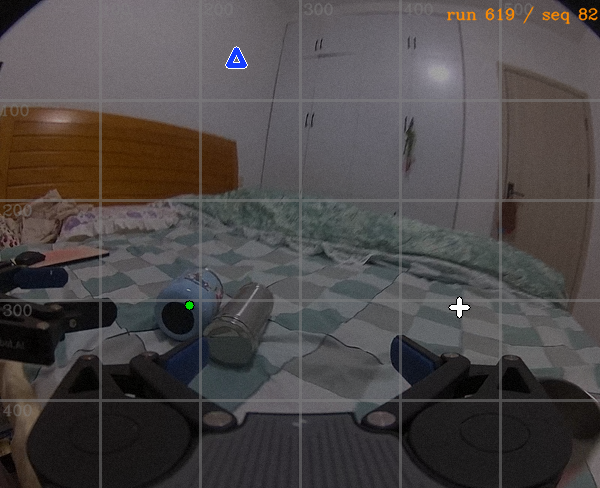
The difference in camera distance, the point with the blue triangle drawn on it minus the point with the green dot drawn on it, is 145.9 cm.
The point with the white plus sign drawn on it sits 60.9 cm from the camera.
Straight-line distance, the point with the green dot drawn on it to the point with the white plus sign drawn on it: 60.2 cm.
